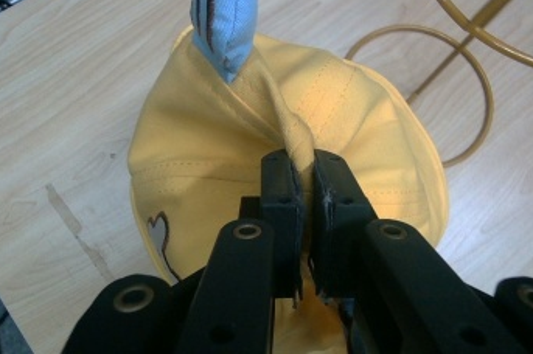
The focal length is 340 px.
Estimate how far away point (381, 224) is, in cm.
7.6
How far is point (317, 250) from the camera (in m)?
0.087
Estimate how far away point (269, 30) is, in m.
0.358
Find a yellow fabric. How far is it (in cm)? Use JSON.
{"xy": [306, 101], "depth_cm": 14.0}
